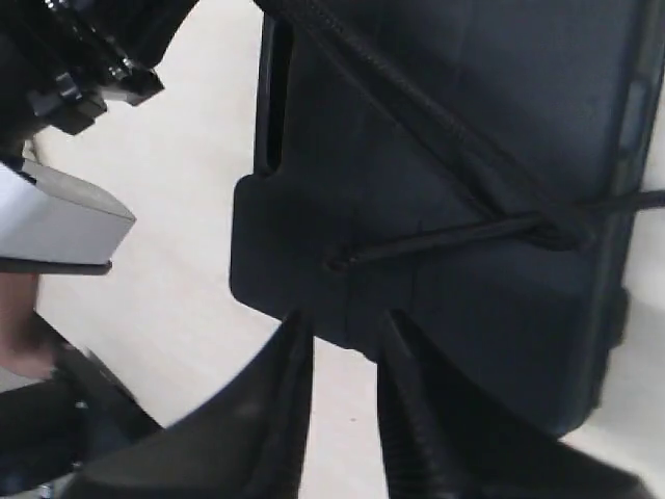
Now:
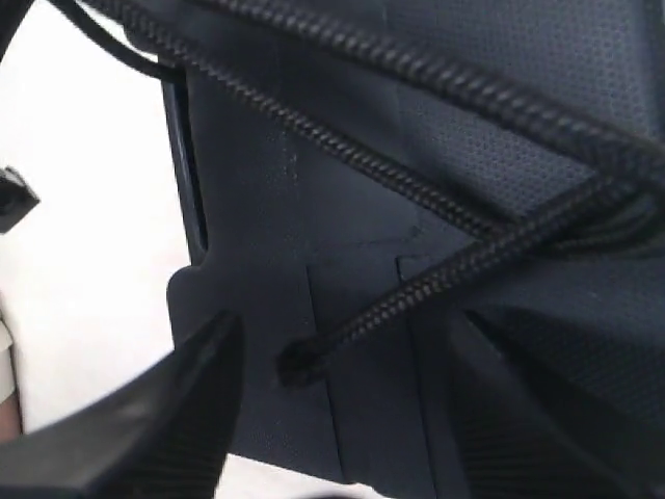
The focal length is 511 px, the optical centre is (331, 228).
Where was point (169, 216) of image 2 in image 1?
[227, 113]
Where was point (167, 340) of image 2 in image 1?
[202, 212]
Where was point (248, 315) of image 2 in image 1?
[296, 218]
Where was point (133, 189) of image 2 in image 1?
[197, 78]
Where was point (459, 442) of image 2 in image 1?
on the gripper
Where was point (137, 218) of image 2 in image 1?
[195, 105]
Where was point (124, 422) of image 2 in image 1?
on the gripper
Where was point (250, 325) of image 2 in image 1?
[296, 226]
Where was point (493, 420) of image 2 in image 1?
on the gripper
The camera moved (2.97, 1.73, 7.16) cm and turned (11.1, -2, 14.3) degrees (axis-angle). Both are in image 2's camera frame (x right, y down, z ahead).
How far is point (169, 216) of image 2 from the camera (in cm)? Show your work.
Same point in image 1: (227, 113)
Lens distortion: small
With the camera's turn undone = (227, 113) rotated by (-11.1, 2, -14.3) degrees = (235, 239)
Disparity in x = 235 - 169 = 66 px
Pixels from centre = 235 - 331 = -96 px
Depth = (focal length · move right - pixels from centre · move ahead) / disparity = (511 · 2.97 - (-96) · 7.16) / 66 = (1517.67 - (-687.36)) / 66 = 2205.03 / 66 = 33.4 cm
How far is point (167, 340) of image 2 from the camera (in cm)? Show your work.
Same point in image 1: (202, 212)
Lens distortion: small
With the camera's turn undone = (202, 212) rotated by (-11.1, 2, -14.3) degrees = (231, 341)
Disparity in x = 231 - 167 = 64 px
Pixels from centre = 231 - 331 = -100 px
Depth = (focal length · move right - pixels from centre · move ahead) / disparity = (511 · 2.97 - (-100) · 7.16) / 64 = (1517.67 - (-716)) / 64 = 2233.67 / 64 = 34.9 cm
